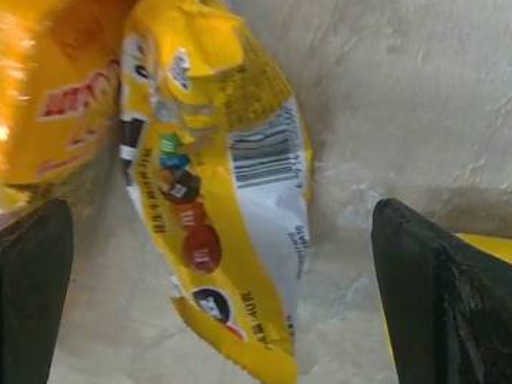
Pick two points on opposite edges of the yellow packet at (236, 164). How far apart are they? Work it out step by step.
True size: about 5.3 cm
Edges: (123, 164), (310, 164)
Size in the image = 310 - 123 = 187 px
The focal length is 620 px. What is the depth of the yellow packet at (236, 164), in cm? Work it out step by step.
Depth = focal length * true size / size in the image = 620 * 5.3 / 187 = 17.6 cm
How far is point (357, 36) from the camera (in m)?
0.17
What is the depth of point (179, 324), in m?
0.23
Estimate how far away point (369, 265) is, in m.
0.20
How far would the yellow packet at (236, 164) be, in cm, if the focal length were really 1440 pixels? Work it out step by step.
Depth = focal length * true size / size in the image = 1440 * 5.3 / 187 = 40.8 cm
